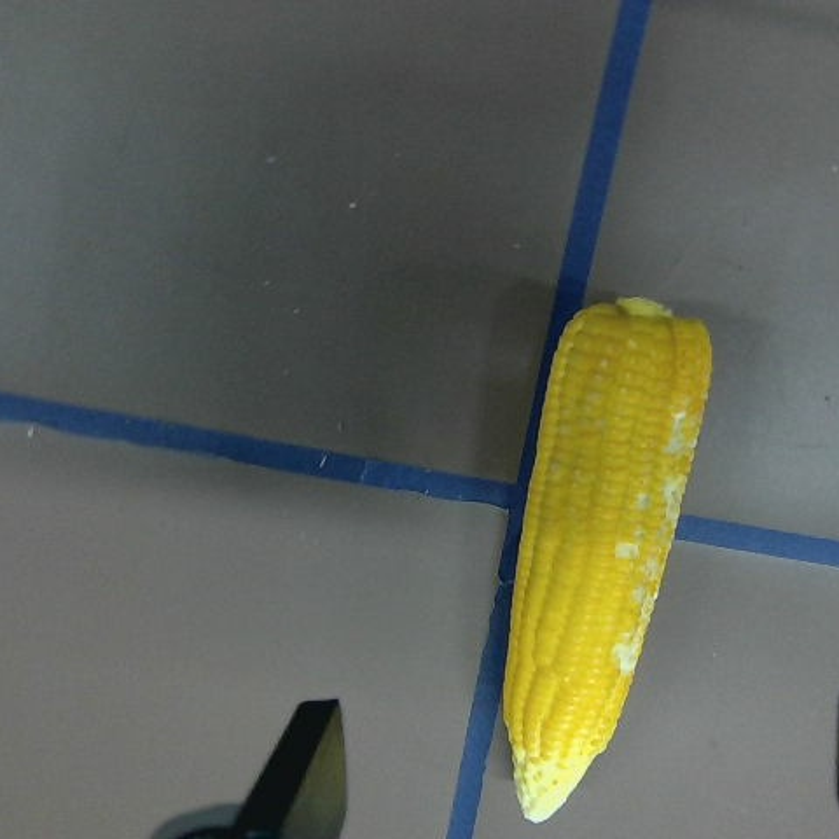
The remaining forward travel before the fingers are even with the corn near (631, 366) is 8.3 centimetres.
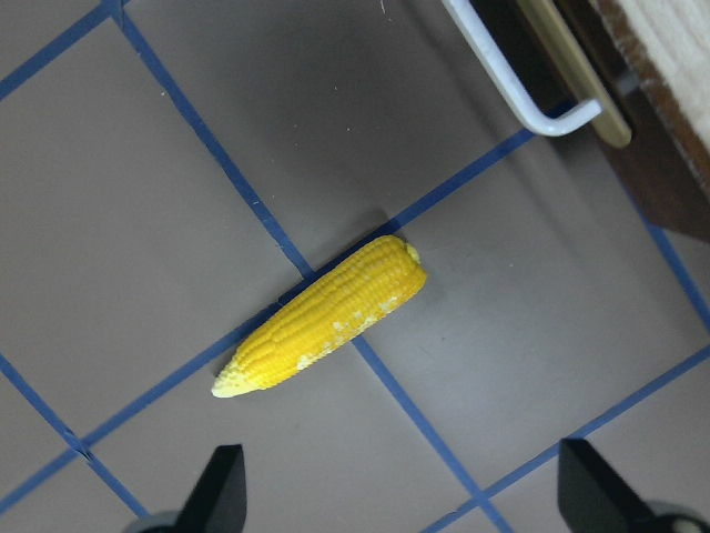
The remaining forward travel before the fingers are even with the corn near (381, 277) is 19.5 centimetres.
